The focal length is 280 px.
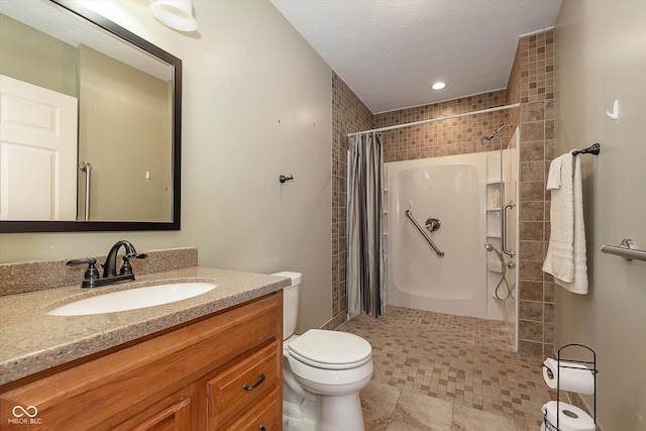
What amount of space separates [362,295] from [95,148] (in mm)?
2294

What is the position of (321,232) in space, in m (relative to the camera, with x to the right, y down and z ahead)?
(-0.01, 0.14, 2.38)

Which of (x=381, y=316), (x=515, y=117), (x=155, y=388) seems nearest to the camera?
(x=155, y=388)

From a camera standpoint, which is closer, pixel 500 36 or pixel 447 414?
pixel 447 414

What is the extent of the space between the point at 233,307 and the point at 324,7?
77.3 inches

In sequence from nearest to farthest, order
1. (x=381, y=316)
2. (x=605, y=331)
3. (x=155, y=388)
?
(x=155, y=388) < (x=605, y=331) < (x=381, y=316)

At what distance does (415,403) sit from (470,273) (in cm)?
187

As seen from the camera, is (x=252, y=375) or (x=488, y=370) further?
(x=488, y=370)

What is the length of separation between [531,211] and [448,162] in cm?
124

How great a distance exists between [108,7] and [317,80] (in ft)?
5.14

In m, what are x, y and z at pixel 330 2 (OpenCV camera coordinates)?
(0.05, -1.38, 1.83)

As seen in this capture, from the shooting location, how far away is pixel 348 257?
2.71 meters

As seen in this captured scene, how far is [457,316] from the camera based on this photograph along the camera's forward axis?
9.84 ft

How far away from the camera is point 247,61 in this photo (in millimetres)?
1634

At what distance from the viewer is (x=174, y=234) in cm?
124

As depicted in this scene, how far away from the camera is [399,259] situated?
3.44 m

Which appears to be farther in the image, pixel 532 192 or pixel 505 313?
pixel 505 313

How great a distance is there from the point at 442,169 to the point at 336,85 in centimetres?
150

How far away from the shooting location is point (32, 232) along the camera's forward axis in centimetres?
85

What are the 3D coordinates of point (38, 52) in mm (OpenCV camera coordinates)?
(-892, -510, 887)

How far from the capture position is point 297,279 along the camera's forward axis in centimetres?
164

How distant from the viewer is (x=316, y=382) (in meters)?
1.21

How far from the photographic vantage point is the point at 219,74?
1448 mm
